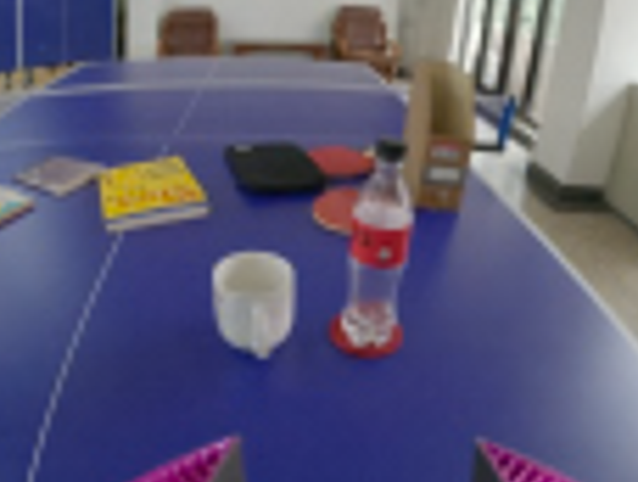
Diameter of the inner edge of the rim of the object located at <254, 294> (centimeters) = 8.5
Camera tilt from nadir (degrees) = 61
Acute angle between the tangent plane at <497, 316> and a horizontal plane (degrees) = 0
